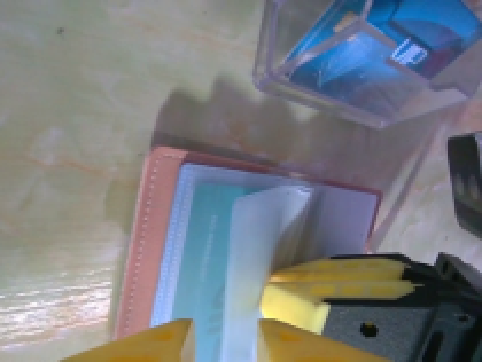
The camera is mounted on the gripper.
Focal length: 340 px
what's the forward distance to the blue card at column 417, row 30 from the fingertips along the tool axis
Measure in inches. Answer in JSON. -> {"estimate_in": 3.7}
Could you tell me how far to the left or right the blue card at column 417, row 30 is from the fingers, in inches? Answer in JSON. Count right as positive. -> {"right_in": 3.1}
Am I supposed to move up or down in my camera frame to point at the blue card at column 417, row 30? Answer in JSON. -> {"estimate": "up"}
